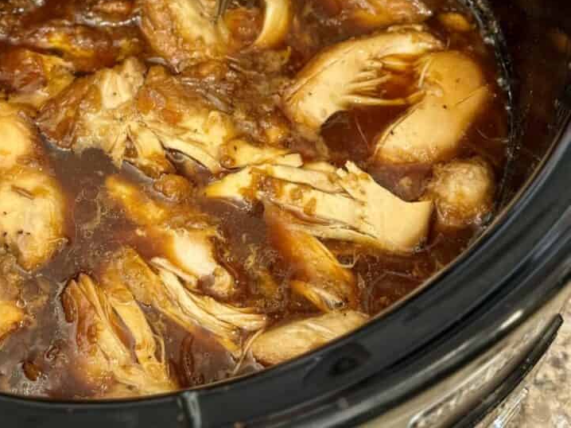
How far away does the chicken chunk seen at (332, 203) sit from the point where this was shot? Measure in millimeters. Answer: 590 millimeters
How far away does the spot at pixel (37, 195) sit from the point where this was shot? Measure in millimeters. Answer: 611 millimeters
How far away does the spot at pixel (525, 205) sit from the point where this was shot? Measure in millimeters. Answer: 491 millimeters
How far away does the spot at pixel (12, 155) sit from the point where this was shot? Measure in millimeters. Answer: 625 millimeters
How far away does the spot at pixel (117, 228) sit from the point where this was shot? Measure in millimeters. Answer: 607 millimeters
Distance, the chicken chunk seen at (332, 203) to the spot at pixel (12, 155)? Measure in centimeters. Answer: 13.0 centimeters
